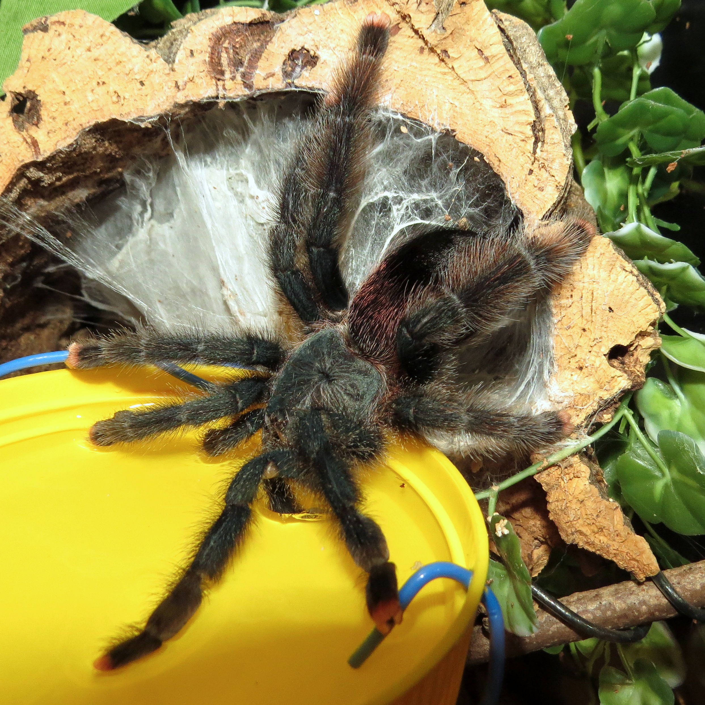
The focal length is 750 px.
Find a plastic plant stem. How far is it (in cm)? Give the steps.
Pixel: (555, 455)
Endpoints: (478, 499), (630, 398)
Span in the image = √((630 − 478)² + (499 − 398)²) = 182 px
Physical span ≈ 3.4 cm
Distance = focal length × physical span ÷ span in the image = 750 × 3.4 ÷ 182 = 14.0 cm
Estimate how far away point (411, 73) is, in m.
0.14
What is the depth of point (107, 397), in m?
0.15
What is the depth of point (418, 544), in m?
0.13
